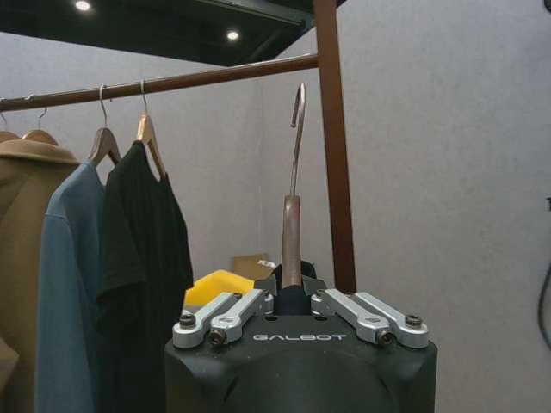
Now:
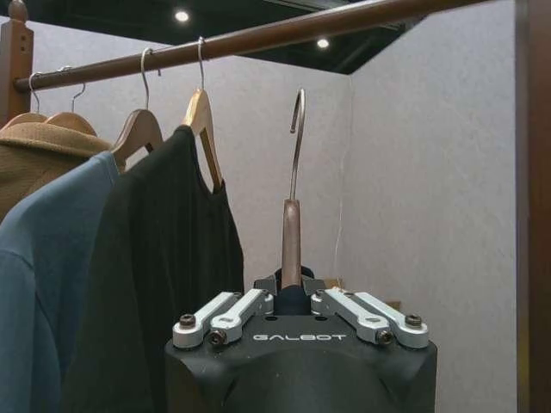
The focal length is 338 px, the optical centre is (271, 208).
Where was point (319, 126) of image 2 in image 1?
[234, 119]
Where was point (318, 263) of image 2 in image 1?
[243, 240]
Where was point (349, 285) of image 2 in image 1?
[271, 253]
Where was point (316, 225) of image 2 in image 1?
[239, 206]
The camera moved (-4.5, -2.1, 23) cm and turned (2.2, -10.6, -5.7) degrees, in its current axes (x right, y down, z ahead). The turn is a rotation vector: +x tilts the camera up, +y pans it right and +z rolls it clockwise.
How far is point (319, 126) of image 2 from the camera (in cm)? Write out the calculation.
In image 1: (234, 119)
Lens distortion: small
With the camera's turn undone = (234, 119) rotated by (-2.2, 10.6, 5.7) degrees = (305, 133)
Parallax in x = 305 - 319 = -14 px
Pixels from centre = 305 - 271 = 34 px
Depth = (focal length · move right - pixels from centre · move ahead) / parallax = (338 · (-4.5) - 34 · 23) / (-14) = (-1521 - 782) / (-14) = -2303 / (-14) = 164.5 cm
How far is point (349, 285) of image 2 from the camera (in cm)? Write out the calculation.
In image 1: (271, 253)
Lens distortion: small
With the camera's turn undone = (271, 253) rotated by (-2.2, 10.6, 5.7) degrees = (329, 270)
Parallax in x = 329 - 349 = -20 px
Pixels from centre = 329 - 271 = 58 px
Depth = (focal length · move right - pixels from centre · move ahead) / parallax = (338 · (-4.5) - 58 · 23) / (-20) = (-1521 - 1334) / (-20) = -2855 / (-20) = 142.8 cm
